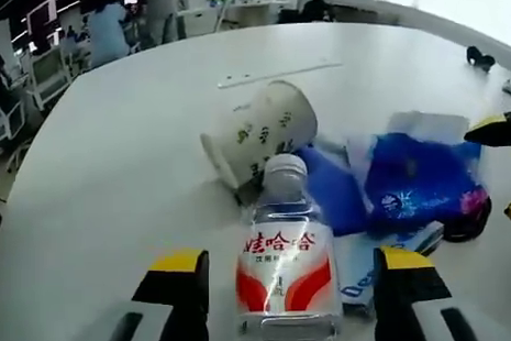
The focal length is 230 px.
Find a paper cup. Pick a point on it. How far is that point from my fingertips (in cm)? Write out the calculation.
Where the fingertips would meet: pixel (279, 243), depth ~ 12.4 cm
Paper cup: pixel (277, 123), depth ~ 17.5 cm
Ahead = object depth - fingertip depth = 17.5 - 12.4 = 5.1 cm
Right of the fingertips ~ -0.2 cm
Down from the fingertips ~ -7.3 cm
Straight-line distance = sqrt(ahead**2 + right**2 + down**2) = sqrt(5.1**2 + (-0.2)**2 + (-7.3)**2) = 8.9 cm
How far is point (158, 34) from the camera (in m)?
1.98
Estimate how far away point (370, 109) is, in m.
0.33
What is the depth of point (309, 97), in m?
0.36
